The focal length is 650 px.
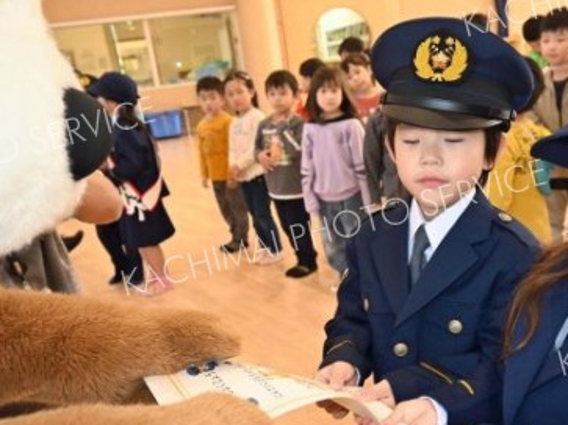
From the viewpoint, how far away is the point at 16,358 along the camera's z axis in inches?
41.3

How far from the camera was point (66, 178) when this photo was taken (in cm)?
74

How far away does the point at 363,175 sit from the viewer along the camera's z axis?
3813 millimetres

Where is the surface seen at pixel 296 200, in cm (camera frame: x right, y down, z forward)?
(9, -8, 440)

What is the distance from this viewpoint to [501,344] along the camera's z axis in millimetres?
1091

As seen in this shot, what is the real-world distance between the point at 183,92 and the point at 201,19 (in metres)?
1.41

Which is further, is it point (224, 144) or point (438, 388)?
point (224, 144)

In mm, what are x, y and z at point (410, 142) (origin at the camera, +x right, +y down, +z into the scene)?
(238, -130, 1204)

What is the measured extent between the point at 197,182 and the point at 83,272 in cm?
307

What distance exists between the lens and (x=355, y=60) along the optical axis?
446 cm

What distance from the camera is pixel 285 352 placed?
3.17 metres

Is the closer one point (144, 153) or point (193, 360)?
point (193, 360)

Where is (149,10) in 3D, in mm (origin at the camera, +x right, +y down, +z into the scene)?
(-2309, -3508, 11717)

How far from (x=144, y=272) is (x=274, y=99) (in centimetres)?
158

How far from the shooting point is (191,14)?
1178cm

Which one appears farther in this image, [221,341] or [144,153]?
[144,153]

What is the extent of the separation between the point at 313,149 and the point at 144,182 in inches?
43.2

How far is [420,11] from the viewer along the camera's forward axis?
40.6 ft

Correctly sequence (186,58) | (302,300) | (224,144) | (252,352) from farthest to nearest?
(186,58), (224,144), (302,300), (252,352)

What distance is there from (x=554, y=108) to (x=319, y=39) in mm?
9326

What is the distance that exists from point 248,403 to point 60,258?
3.43 ft

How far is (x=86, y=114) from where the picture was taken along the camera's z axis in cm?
76

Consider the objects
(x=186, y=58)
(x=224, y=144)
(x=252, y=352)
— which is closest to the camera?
(x=252, y=352)
